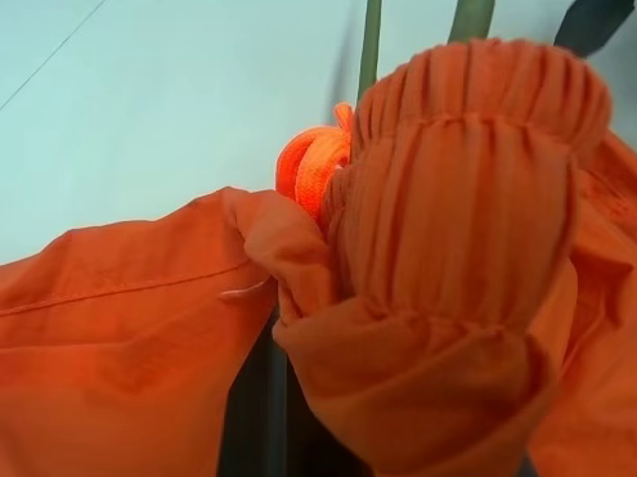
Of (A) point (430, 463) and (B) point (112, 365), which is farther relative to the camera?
(B) point (112, 365)

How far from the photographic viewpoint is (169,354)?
10.7 cm

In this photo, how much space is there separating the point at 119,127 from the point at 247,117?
0.07m

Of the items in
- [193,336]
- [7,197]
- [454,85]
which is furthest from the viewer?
[7,197]

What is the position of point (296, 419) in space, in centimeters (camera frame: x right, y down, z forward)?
(-0.3, 2.3, 6.3)

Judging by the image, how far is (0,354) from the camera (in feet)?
0.37

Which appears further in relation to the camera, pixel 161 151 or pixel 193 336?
pixel 161 151

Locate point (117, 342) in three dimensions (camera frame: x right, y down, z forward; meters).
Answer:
(-0.045, 0.023, 0.111)

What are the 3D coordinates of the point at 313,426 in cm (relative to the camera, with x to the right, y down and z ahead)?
(-0.1, 2.4, 6.4)

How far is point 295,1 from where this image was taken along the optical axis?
341 mm

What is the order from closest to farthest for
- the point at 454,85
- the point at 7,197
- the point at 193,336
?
the point at 454,85
the point at 193,336
the point at 7,197

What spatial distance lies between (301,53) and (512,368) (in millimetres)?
271

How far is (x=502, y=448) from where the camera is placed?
0.217 ft

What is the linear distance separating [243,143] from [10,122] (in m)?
0.14

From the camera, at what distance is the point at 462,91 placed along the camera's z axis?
61 mm

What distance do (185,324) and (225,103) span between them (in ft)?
0.65

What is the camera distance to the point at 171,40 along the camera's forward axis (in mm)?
324

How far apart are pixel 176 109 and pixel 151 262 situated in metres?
0.18

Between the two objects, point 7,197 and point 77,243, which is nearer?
point 77,243

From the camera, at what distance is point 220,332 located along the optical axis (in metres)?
0.11

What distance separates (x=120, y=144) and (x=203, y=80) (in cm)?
6.5

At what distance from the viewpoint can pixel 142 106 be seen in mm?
282

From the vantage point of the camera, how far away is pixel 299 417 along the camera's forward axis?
6.3 cm
